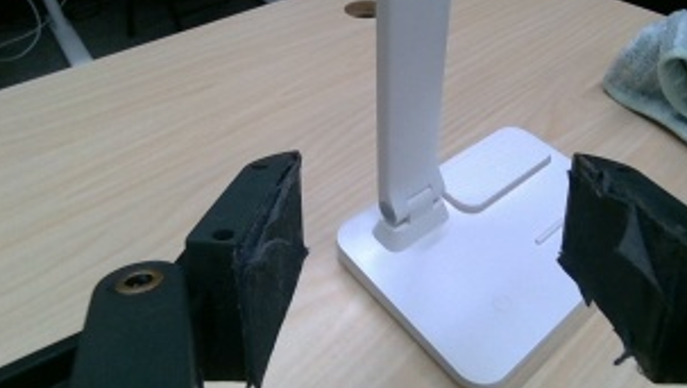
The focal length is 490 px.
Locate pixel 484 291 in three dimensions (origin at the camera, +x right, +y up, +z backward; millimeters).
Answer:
(76, -52, -261)

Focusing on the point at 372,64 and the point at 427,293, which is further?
the point at 372,64

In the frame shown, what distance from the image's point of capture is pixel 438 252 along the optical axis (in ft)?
0.92

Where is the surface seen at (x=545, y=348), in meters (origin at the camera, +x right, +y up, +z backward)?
(0.105, -0.080, -0.250)

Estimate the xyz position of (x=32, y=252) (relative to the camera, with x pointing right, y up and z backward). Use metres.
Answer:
(-0.186, -0.035, -0.317)

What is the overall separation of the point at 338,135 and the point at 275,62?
0.13 metres

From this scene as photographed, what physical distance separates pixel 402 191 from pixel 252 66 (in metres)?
0.26

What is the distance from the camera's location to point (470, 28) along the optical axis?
1.655ft

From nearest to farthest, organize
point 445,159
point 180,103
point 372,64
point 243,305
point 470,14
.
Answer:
1. point 243,305
2. point 445,159
3. point 180,103
4. point 372,64
5. point 470,14

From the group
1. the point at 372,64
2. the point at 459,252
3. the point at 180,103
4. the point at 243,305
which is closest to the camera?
the point at 243,305

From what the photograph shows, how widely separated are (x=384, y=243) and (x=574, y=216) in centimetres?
18.5

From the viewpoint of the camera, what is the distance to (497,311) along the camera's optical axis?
252 mm

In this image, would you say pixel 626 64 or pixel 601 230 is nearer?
pixel 601 230

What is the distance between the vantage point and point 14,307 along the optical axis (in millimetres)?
290

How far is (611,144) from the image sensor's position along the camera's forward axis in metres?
0.36

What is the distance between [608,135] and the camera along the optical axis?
0.37 metres

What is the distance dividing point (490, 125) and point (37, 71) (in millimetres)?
1705

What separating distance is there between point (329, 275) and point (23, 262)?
0.18m

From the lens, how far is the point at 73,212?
34.0 cm

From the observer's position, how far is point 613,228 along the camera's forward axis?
0.09 metres

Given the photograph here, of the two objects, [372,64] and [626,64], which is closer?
[626,64]

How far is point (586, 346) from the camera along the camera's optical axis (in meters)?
0.25

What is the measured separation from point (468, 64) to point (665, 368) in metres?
0.41
